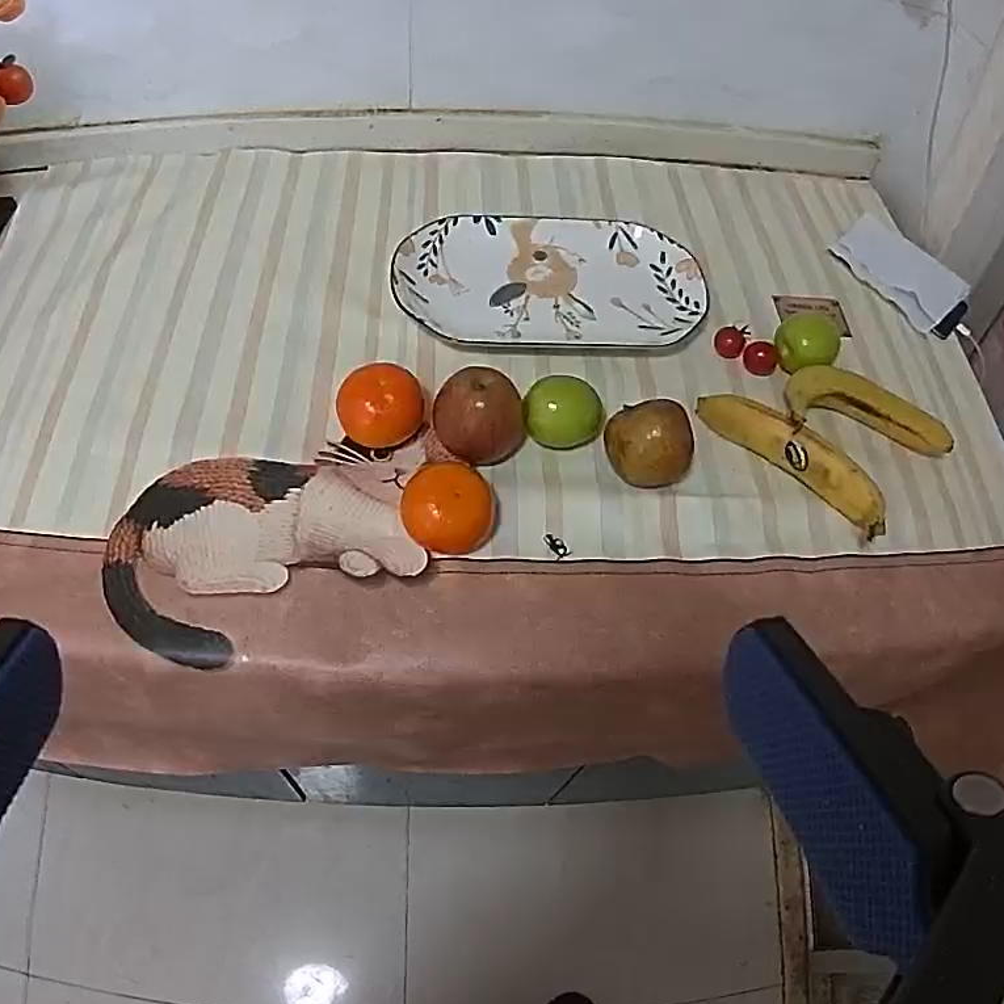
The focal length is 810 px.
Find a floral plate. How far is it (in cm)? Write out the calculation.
Pixel: (483, 281)
Opposite edges: (391, 277), (707, 286)
Apparent size = √((707 - 391)² + (286 - 277)²) = 316 px
Physical size ≈ 28.3 cm
Distance from the camera = focal length · physical size / apparent size = 810 · 28.3 / 316 = 72.5 cm
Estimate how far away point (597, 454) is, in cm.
59.8
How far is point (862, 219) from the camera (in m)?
0.750
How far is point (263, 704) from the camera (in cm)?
52.1
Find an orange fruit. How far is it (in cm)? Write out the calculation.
Pixel: (446, 505)
Opposite edges: (400, 508), (495, 508)
Apparent size = 495 - 400 = 95 px
Physical size ≈ 6.3 cm
Distance from the camera = focal length · physical size / apparent size = 810 · 6.3 / 95 = 53.7 cm
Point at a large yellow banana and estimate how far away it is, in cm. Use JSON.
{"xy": [746, 423], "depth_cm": 58.7}
